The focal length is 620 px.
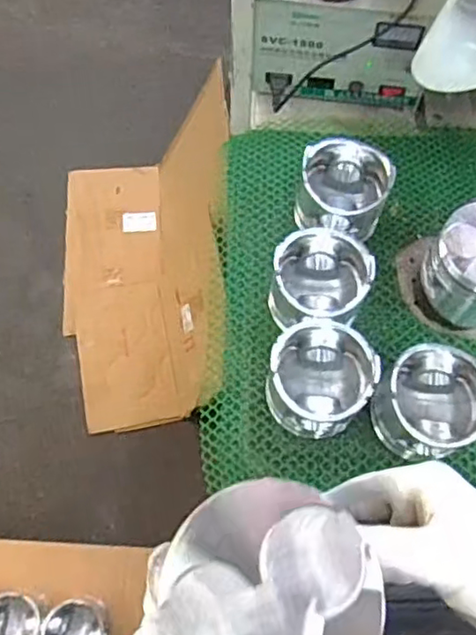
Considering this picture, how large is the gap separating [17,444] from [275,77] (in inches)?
39.35

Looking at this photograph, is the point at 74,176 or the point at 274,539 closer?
the point at 274,539

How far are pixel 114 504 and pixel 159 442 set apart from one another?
0.159 meters

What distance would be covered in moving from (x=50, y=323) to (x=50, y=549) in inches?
22.44

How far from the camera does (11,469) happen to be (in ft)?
4.448

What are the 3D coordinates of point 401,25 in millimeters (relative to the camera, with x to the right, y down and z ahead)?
(171, -306, 630)

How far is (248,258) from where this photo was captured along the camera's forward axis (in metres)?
0.666

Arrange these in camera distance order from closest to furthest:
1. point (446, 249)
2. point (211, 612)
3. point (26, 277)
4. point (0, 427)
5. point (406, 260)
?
1. point (211, 612)
2. point (446, 249)
3. point (406, 260)
4. point (0, 427)
5. point (26, 277)

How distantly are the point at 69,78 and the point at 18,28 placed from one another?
0.842ft

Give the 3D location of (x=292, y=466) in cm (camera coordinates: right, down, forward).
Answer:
(5.1, 13.8, 58.4)

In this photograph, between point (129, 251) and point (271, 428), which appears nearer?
point (271, 428)

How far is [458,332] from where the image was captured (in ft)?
2.087

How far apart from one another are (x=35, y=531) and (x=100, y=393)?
1.011 ft

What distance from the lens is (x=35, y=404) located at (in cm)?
140.6

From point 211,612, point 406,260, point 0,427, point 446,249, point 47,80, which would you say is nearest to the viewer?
point 211,612

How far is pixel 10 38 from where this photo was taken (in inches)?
75.17

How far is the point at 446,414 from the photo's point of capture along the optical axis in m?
0.581

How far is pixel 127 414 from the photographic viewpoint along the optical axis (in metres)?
1.405

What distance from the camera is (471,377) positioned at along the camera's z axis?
1.837 feet

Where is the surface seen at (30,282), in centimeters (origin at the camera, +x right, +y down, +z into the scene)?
(-50.5, -8.6, 151.8)

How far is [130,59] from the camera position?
185.7 centimetres
